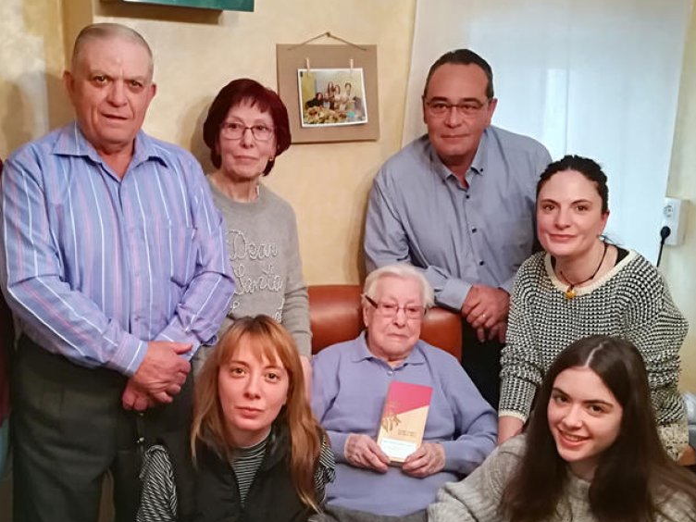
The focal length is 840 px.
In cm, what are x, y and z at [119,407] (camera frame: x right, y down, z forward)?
(-48, 31, 175)

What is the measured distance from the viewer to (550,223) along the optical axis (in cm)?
206

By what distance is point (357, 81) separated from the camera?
2604 mm

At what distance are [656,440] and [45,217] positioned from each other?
4.17ft

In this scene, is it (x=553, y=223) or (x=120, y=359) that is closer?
(x=120, y=359)

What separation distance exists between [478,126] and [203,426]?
4.24ft

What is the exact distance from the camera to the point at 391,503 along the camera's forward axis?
6.34 ft

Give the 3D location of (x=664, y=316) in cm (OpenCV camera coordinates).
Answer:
(76, 14, 207)

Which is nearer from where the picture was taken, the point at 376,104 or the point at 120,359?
the point at 120,359

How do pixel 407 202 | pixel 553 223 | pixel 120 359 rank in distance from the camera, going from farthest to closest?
pixel 407 202
pixel 553 223
pixel 120 359

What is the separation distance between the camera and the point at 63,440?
171cm

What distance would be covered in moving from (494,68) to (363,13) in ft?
1.60

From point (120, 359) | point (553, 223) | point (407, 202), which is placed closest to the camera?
point (120, 359)

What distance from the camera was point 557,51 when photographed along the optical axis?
2.87 meters

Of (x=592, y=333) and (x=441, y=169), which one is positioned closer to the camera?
(x=592, y=333)

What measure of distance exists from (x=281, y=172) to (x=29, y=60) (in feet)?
2.56

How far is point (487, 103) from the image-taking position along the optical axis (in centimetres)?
250

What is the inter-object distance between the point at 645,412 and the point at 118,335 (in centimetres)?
103

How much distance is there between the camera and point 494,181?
2.55 meters

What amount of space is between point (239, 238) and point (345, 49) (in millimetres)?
768

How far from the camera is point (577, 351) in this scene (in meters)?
1.65

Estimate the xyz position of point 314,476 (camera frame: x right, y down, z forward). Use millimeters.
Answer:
(-72, 460, 1778)

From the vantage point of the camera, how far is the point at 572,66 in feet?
9.52
